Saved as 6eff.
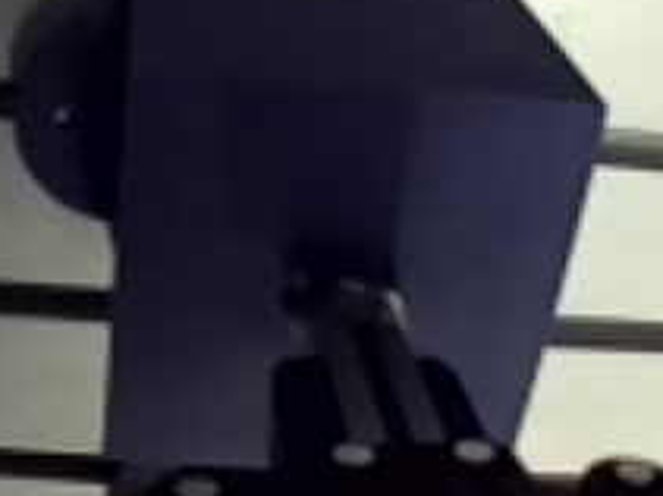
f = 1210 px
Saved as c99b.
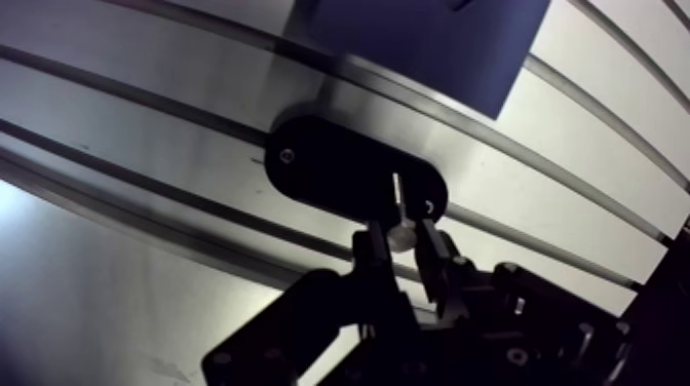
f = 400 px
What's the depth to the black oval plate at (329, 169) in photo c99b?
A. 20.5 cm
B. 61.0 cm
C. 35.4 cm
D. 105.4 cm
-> A
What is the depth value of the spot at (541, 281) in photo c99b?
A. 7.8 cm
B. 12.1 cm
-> B
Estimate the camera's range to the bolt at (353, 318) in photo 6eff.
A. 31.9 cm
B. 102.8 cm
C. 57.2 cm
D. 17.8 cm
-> D
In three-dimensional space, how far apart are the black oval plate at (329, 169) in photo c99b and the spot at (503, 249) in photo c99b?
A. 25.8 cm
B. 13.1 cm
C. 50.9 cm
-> B
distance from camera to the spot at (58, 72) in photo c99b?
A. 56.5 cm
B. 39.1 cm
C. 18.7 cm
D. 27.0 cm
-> C
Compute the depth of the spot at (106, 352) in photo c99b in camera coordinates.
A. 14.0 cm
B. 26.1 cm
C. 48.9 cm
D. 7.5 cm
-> B
